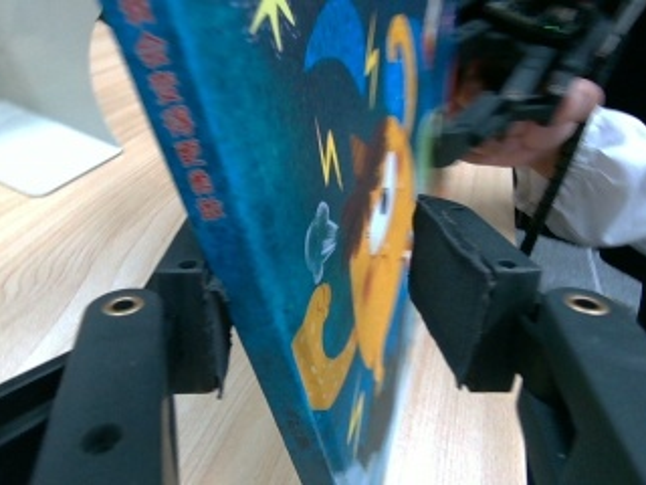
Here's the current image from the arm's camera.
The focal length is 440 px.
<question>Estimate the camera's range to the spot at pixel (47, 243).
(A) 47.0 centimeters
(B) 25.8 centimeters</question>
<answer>(B) 25.8 centimeters</answer>
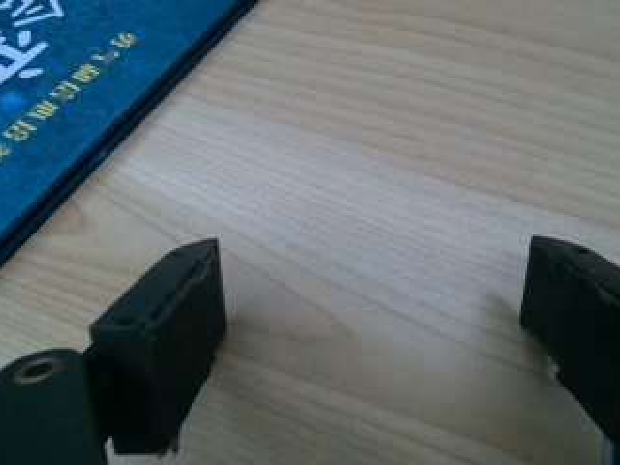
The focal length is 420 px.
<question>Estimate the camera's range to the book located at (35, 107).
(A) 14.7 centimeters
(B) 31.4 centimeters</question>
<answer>(A) 14.7 centimeters</answer>
